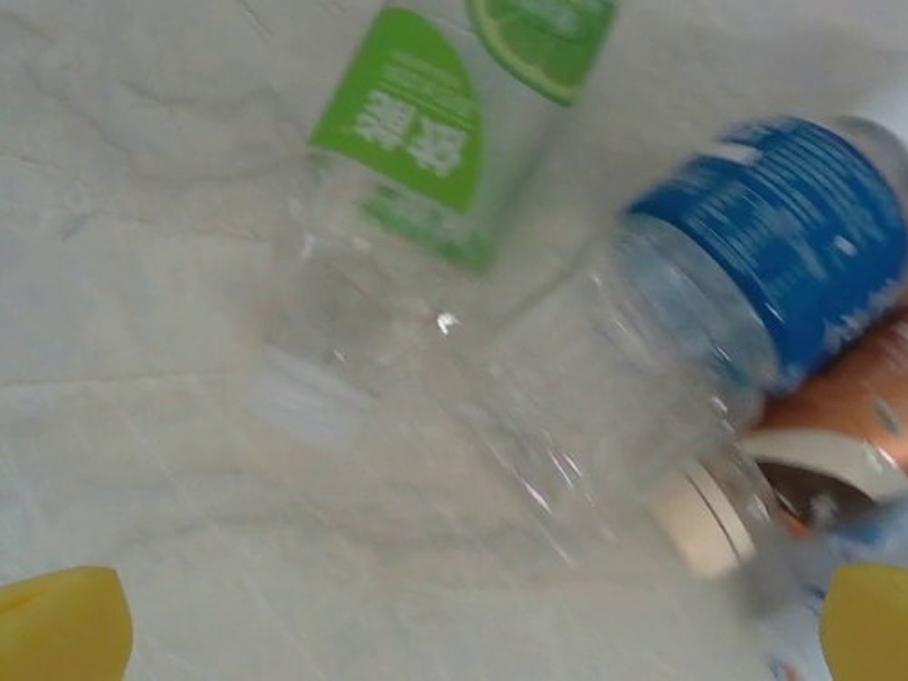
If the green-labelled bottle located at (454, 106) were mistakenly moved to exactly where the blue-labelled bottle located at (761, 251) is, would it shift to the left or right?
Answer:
right
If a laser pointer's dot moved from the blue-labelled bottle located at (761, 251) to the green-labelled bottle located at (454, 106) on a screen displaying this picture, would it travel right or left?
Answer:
left
